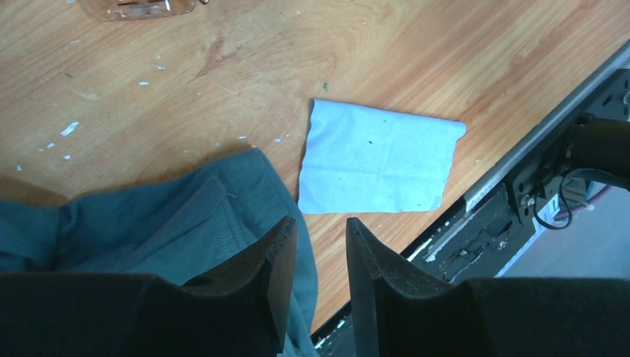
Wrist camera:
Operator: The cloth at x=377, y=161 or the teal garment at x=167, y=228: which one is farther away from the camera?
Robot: The cloth.
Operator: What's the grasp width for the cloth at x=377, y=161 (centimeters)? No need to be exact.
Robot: 7 centimeters.
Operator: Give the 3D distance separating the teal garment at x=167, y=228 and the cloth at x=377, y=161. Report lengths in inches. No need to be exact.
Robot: 6 inches.
